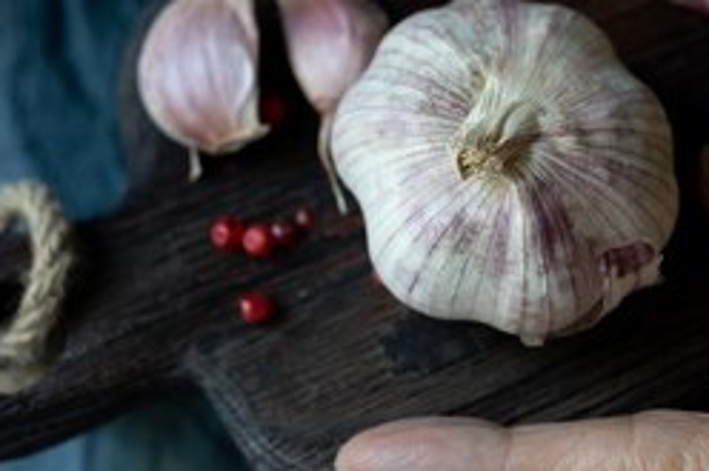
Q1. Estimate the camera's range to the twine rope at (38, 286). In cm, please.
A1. It's roughly 37.5 cm from the lens.

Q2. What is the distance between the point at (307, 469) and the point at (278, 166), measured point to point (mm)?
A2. Looks like 50 mm.

